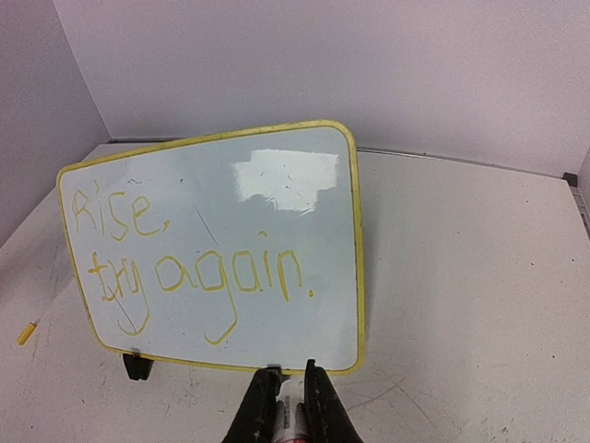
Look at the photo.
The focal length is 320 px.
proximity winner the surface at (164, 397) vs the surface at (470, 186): the surface at (164, 397)
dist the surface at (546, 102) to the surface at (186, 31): 65.1 centimeters
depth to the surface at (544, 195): 39.0 centimeters
